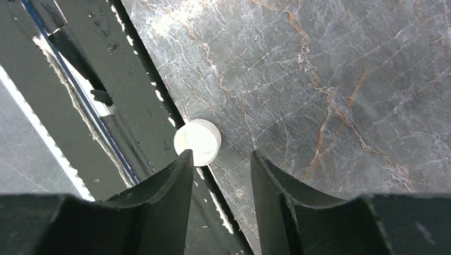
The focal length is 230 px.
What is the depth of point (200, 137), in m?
0.15
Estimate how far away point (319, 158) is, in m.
0.15
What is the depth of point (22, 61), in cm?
17.6
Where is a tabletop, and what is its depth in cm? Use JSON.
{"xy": [346, 79], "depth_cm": 13.3}
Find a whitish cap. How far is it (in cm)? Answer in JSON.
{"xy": [198, 140], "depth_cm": 15.2}
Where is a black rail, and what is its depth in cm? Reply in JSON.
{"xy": [106, 106], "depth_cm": 17.6}
